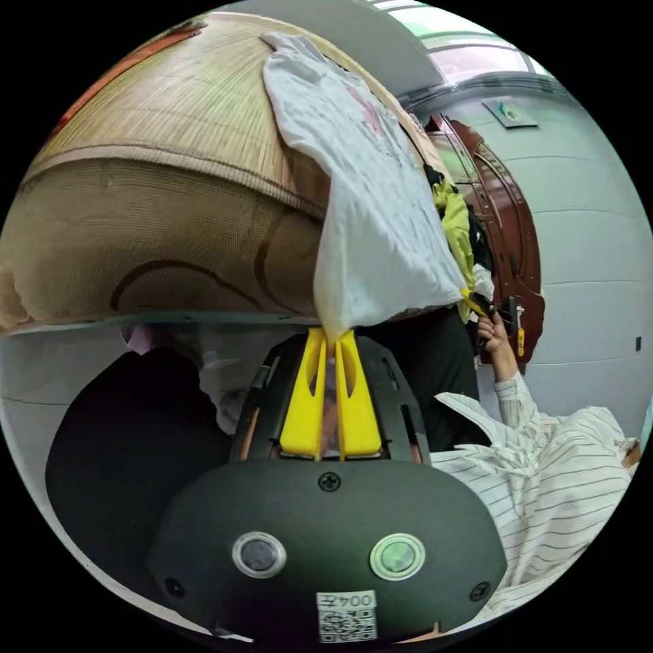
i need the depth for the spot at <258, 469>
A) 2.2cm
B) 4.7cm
B) 4.7cm
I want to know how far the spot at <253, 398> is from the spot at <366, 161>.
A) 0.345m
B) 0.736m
A) 0.345m
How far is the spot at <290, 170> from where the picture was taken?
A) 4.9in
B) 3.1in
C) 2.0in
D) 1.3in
A) 4.9in
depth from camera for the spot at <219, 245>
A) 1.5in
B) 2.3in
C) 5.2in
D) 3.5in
C) 5.2in
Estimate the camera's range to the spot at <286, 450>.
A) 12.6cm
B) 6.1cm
B) 6.1cm
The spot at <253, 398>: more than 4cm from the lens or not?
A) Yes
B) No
A) Yes
